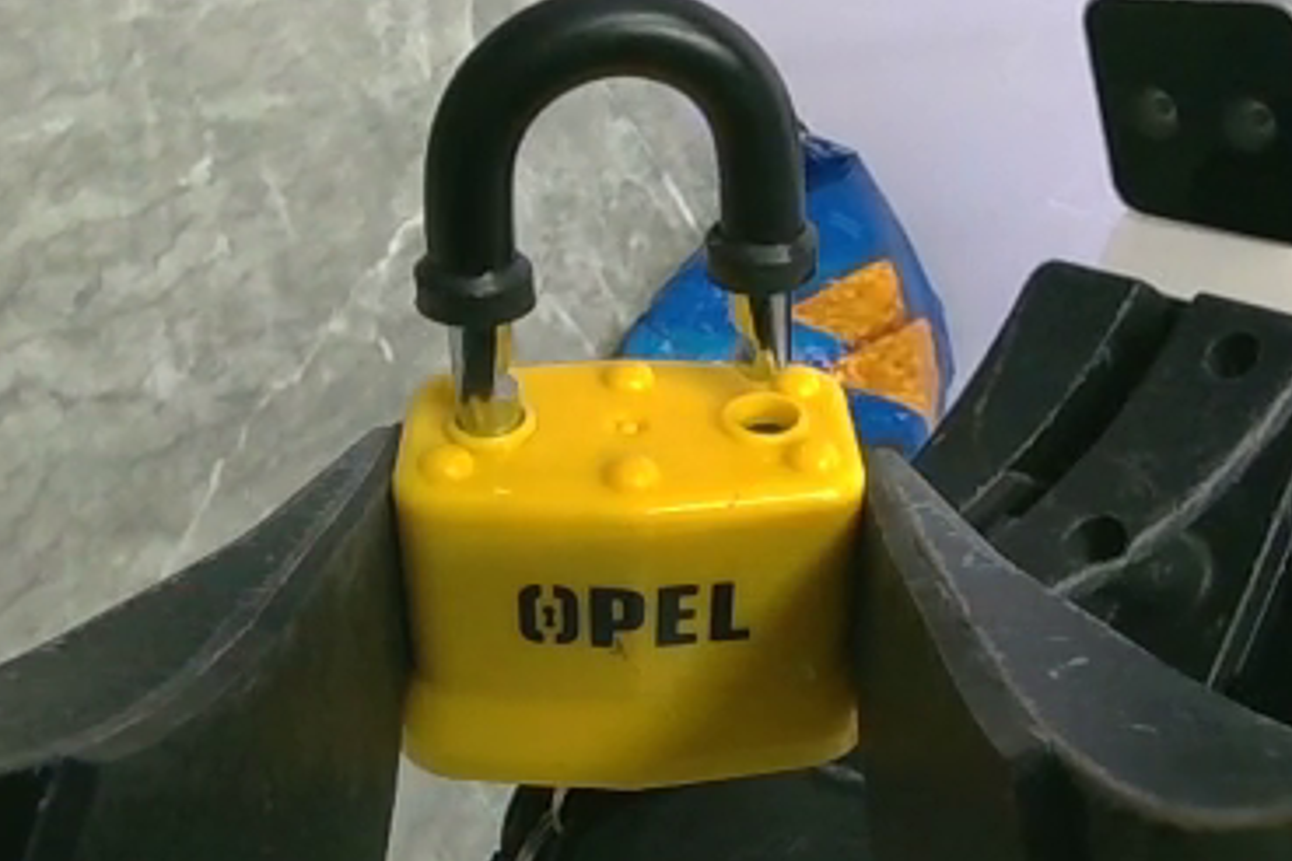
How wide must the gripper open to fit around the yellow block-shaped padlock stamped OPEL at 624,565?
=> Somewhere near 4.0 cm.
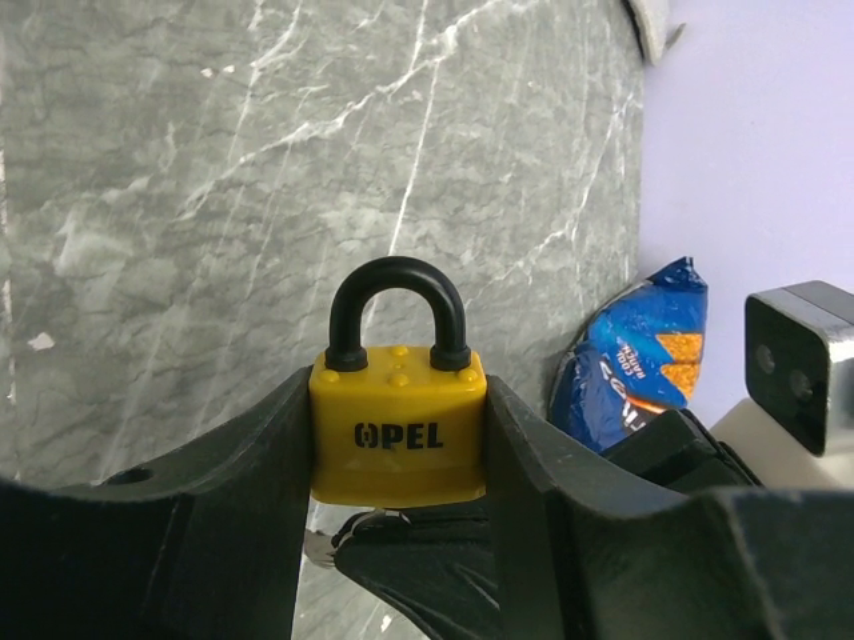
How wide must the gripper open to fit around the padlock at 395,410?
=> Somewhere near 4.2 cm.
